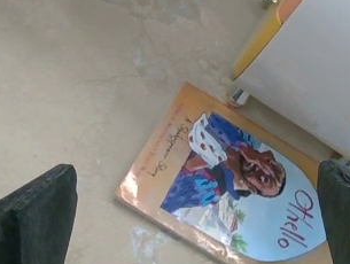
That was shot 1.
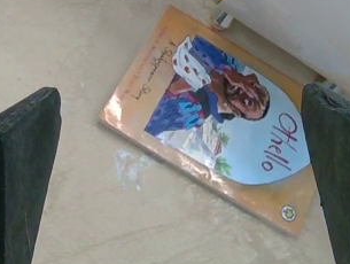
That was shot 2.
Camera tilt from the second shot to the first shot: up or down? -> Up
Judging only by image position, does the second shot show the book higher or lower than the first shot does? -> Higher
